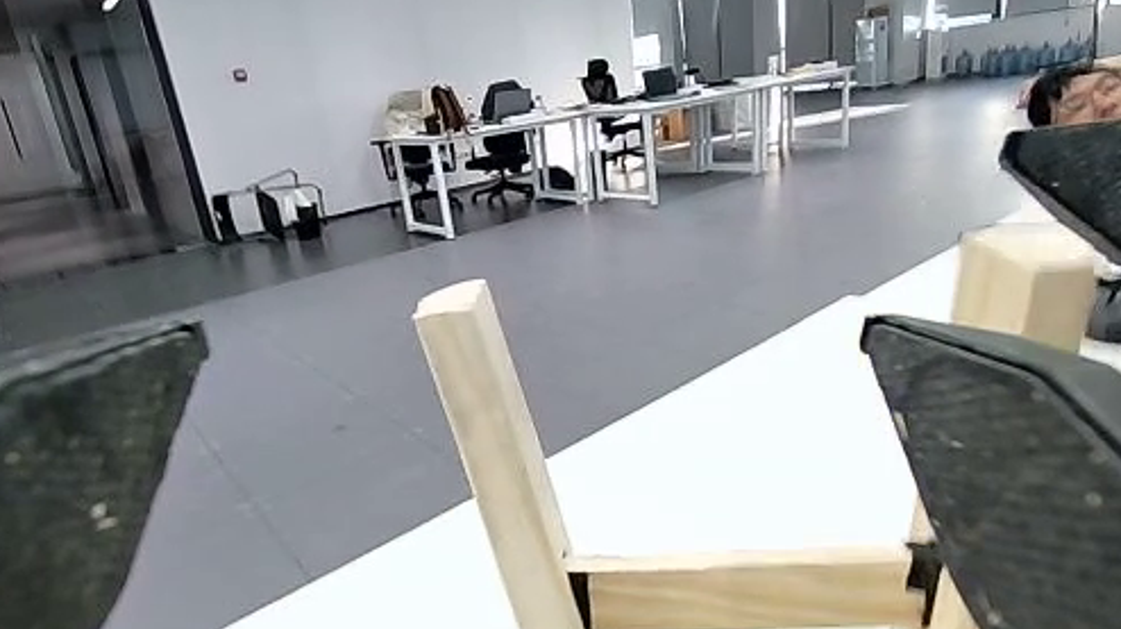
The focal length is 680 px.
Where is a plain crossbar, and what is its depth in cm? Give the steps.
Position in the image: (745, 591)
Endpoints: (587, 595), (911, 585)
Size in the image = sqrt((911 - 587)^2 + (595 - 585)^2) = 324 px
Real size ≈ 9.0 cm
Depth = focal length * real size / size in the image = 680 * 9.0 / 324 = 18.9 cm
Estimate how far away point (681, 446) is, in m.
0.60
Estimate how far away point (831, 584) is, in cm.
19.0
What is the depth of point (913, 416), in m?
0.09
